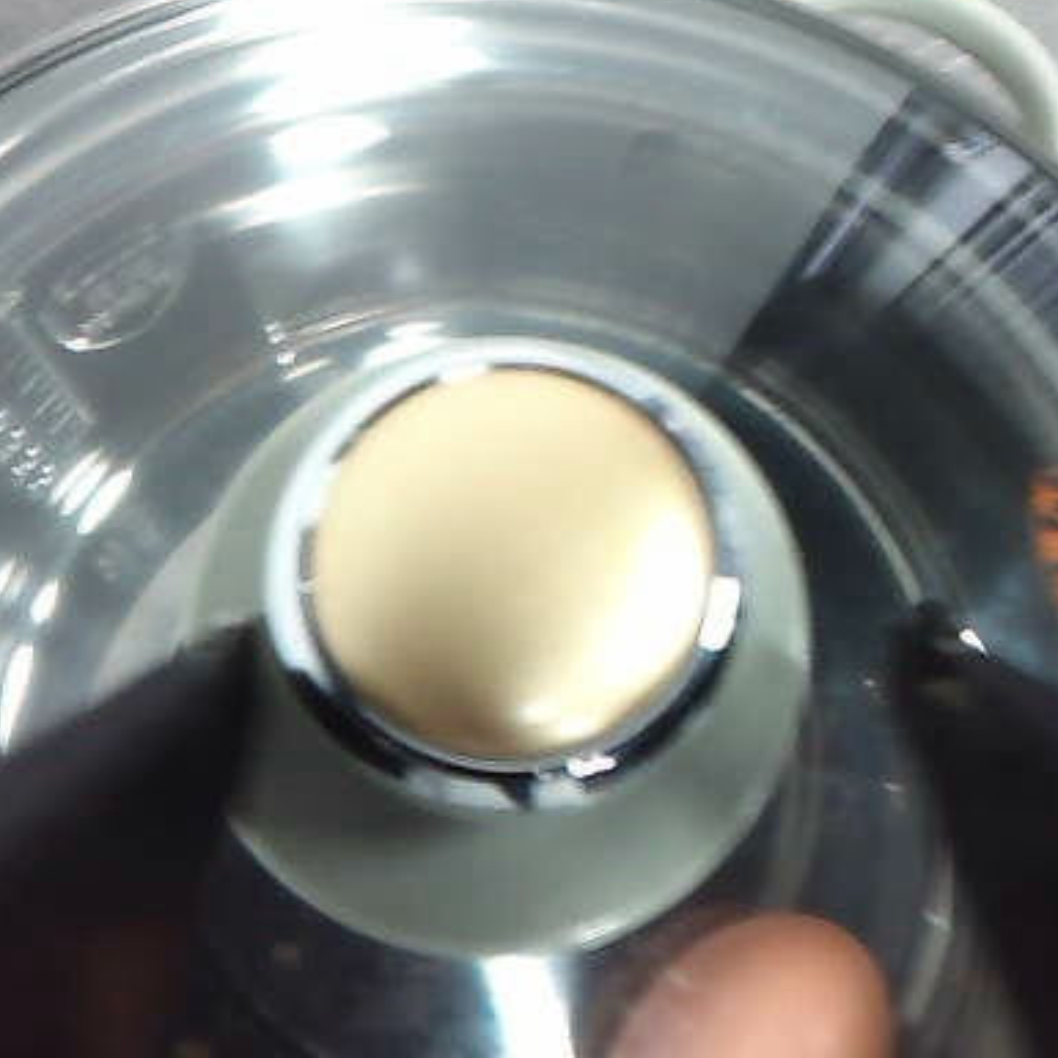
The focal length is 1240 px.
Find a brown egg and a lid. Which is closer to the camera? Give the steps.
Brown egg: at (776, 982), depth ~ 21.0 cm
Lid: at (619, 300), depth ~ 24.8 cm
Comparison: 21.0 < 24.8
Answer: brown egg
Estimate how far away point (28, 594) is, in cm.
21.4
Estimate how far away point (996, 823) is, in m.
0.109
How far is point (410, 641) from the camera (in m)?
0.121
